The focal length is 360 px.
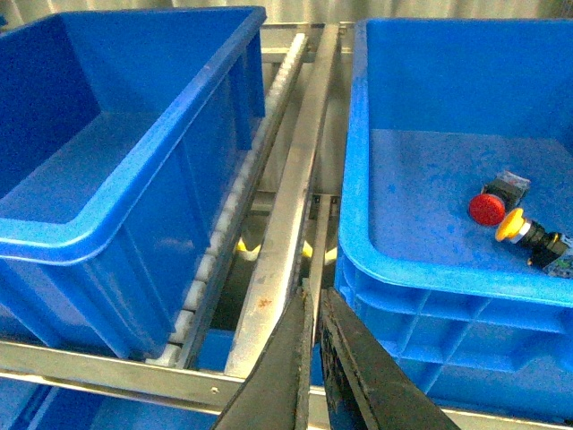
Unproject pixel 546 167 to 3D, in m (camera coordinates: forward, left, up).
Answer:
(0.487, -0.358, 0.071)

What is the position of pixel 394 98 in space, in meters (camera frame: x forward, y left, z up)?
(0.546, -0.166, 0.184)

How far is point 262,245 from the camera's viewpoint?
0.383 metres

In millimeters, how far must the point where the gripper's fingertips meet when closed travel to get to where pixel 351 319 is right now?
19

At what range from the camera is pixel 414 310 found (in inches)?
6.74

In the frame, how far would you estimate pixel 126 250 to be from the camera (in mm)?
234

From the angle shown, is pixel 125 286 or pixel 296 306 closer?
pixel 296 306

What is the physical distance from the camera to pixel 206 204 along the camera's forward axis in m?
0.390

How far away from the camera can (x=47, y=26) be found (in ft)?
1.869

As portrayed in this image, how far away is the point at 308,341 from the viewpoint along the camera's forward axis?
0.076m

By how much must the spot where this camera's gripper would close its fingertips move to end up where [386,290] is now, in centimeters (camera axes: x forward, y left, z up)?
(7.5, -4.1, -1.3)

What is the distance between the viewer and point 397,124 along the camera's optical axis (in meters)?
0.568

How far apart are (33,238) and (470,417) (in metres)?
0.293

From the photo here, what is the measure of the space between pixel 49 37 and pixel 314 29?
69.9 cm

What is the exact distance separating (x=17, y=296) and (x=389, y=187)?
41.0 centimetres

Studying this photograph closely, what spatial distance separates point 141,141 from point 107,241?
8.5 cm

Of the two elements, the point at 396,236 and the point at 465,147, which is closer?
the point at 396,236

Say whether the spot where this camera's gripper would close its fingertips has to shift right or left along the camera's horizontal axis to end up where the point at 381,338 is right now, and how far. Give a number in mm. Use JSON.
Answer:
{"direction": "right", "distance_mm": 47}

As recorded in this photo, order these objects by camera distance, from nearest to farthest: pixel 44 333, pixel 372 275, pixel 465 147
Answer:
pixel 372 275 → pixel 44 333 → pixel 465 147

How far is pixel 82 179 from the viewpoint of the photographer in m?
0.535

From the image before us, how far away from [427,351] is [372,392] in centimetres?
16.1

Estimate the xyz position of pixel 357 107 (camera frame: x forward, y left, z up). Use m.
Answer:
(0.292, -0.058, 0.092)

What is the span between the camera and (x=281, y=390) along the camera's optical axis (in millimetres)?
63

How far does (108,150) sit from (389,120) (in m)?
0.465

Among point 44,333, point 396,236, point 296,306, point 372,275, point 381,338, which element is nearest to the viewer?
point 296,306

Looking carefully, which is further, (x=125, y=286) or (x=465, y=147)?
(x=465, y=147)

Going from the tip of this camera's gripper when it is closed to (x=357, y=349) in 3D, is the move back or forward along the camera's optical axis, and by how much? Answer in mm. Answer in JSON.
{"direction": "back", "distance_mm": 27}
